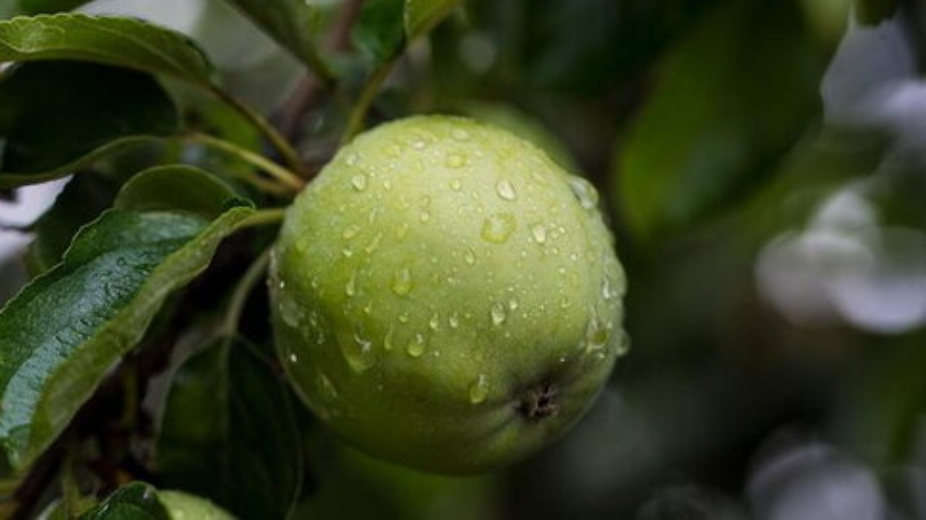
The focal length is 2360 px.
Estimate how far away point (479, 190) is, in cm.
44.0
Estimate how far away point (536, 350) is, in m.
0.44
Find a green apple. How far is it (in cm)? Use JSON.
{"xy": [446, 297], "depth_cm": 42.9}
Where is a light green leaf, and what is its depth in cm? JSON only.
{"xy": [87, 320], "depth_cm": 41.7}
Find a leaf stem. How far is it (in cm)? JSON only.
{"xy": [253, 161], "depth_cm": 49.1}
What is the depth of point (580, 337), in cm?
44.4
